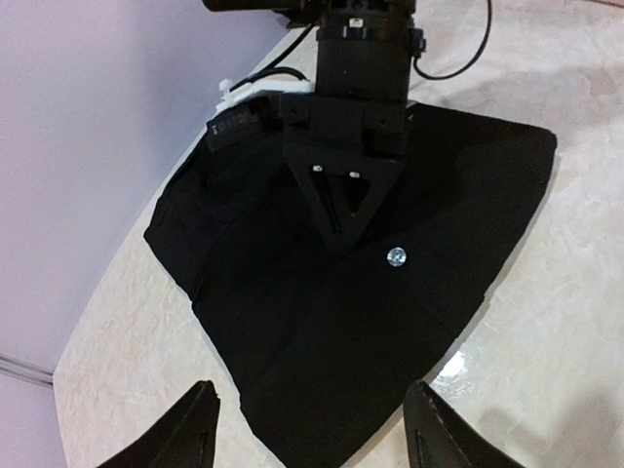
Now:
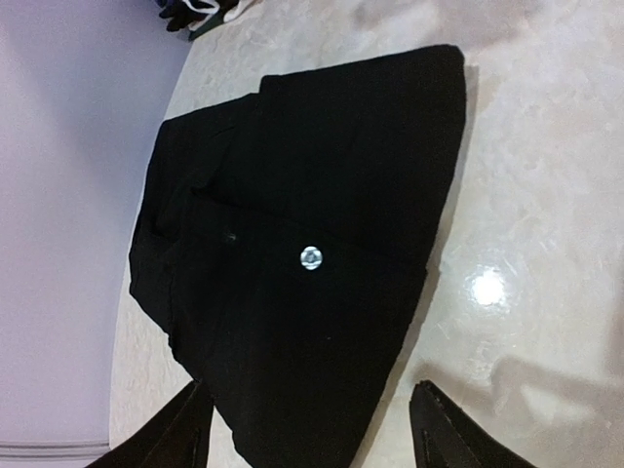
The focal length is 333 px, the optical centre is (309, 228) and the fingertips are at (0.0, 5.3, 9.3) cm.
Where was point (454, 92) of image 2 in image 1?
[543, 168]
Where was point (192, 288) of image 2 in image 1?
[247, 249]
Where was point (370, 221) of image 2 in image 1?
[454, 244]
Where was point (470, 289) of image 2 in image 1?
[511, 324]
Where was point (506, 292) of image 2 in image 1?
[540, 333]
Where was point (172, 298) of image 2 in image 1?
[213, 252]
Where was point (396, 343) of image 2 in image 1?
[440, 351]
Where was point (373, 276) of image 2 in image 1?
[445, 288]
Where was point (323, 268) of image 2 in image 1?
[403, 268]
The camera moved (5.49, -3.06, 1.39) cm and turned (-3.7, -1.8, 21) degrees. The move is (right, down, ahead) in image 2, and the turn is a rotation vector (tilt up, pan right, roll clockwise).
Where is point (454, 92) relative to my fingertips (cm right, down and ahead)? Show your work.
Match in image 1: (543, 168)
Lens distortion: too large to triangulate
Depth: about 15.3 cm
Right of the camera: about 7.6 cm
Down from the camera: about -7.2 cm
Offset = (right, down, depth) - fingertips = (7.6, -7.2, 15.3) - (0.0, 5.3, 9.3) = (7.6, -12.5, 6.0) cm
Is that point where the fingertips would close? no
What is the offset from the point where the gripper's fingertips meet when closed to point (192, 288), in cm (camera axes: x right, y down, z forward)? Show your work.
Match in image 1: (247, 249)
Lens distortion: too large to triangulate
Depth: about 24.2 cm
Right of the camera: about -9.0 cm
Down from the camera: about 4.5 cm
Offset = (right, down, depth) - fingertips = (-9.0, 4.5, 24.2) - (0.0, 5.3, 9.3) = (-9.0, -0.8, 14.9) cm
Is that point where the fingertips would close? no
